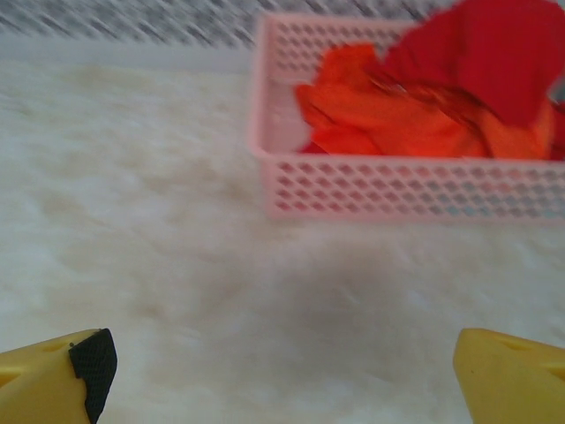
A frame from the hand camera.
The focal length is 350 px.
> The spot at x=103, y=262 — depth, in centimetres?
About 27.4cm
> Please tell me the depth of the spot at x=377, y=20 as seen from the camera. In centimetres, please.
About 40.8cm
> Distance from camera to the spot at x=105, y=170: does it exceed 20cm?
Yes
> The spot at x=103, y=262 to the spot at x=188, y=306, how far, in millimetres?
About 81mm
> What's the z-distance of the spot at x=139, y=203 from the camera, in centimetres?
About 31.5cm
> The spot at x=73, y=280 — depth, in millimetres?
About 263mm
